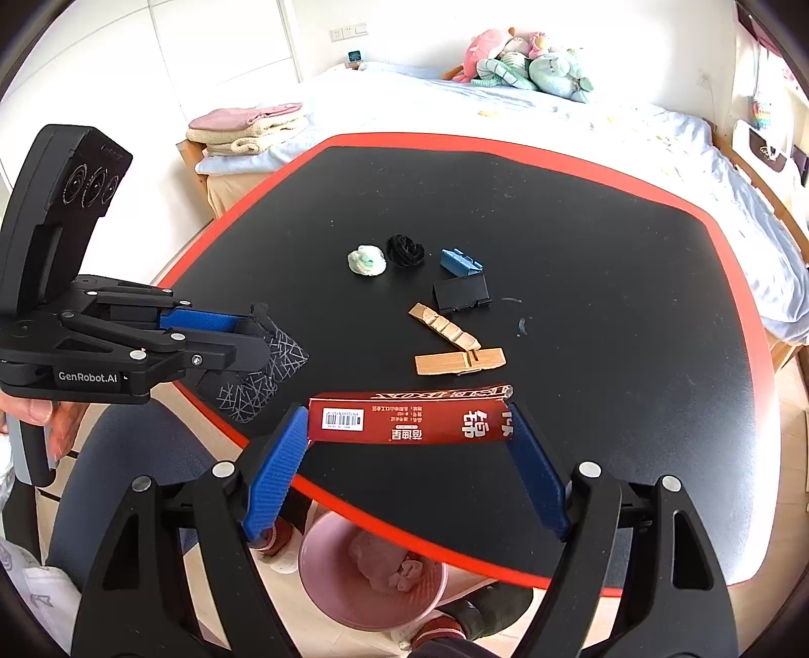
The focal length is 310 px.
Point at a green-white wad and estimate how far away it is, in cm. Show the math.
Pixel: (367, 259)
Opposite edges: (365, 276), (367, 245)
Size in pixels = √((367 − 365)² + (276 − 245)²) = 31 px
True size ≈ 2.7 cm
Distance = focal length × true size / size in pixels = 310 × 2.7 / 31 = 27.0 cm
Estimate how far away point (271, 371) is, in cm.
14.9
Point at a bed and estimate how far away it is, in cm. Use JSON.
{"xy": [505, 111], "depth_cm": 72.1}
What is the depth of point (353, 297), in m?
0.256
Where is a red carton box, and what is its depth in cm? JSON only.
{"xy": [409, 420], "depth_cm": 11.0}
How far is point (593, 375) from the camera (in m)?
0.186
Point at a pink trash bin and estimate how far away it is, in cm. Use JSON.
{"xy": [374, 572], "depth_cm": 45.6}
